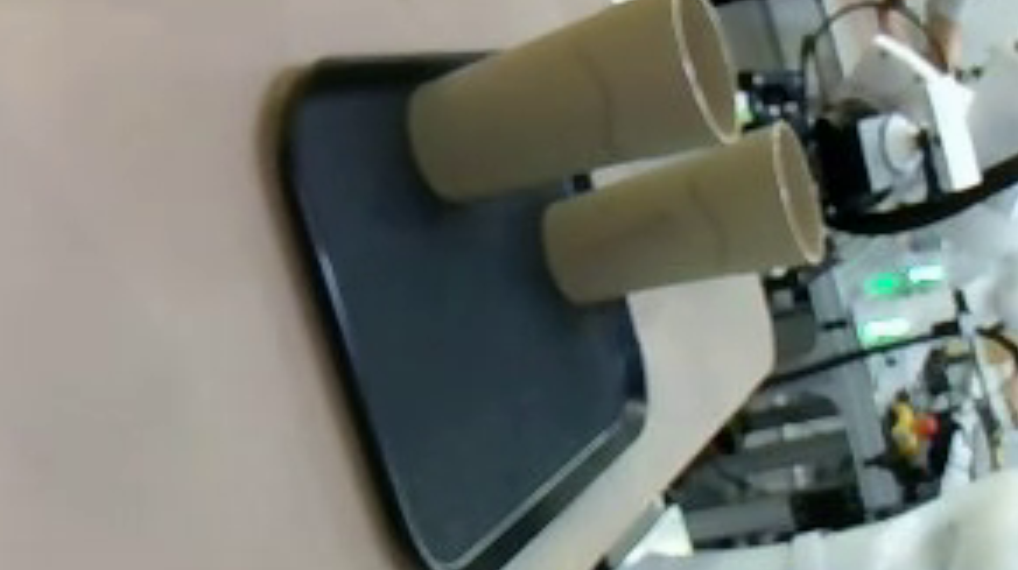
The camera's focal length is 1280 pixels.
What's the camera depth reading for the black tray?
68.0 cm
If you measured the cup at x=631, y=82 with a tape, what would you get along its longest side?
17.0 cm
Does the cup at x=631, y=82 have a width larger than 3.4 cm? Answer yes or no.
yes
